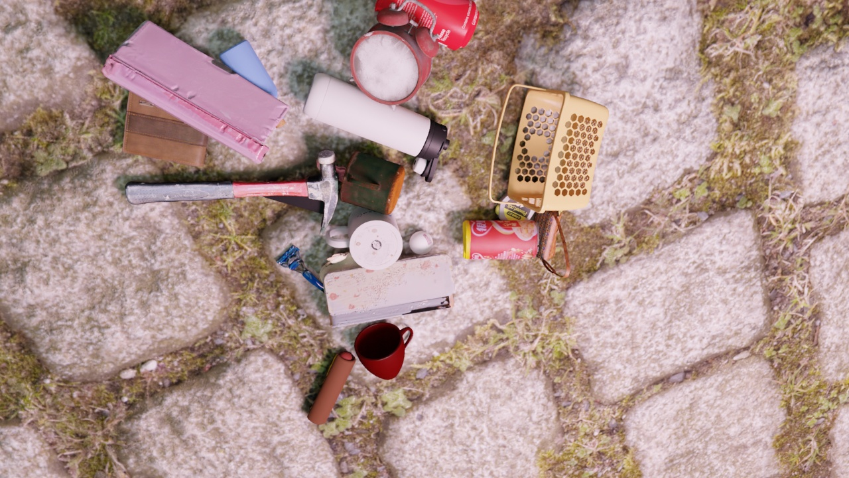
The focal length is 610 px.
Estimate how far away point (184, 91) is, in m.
0.82
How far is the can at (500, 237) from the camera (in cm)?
103.4
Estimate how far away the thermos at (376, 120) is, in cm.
95.0
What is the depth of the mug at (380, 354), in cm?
109.4
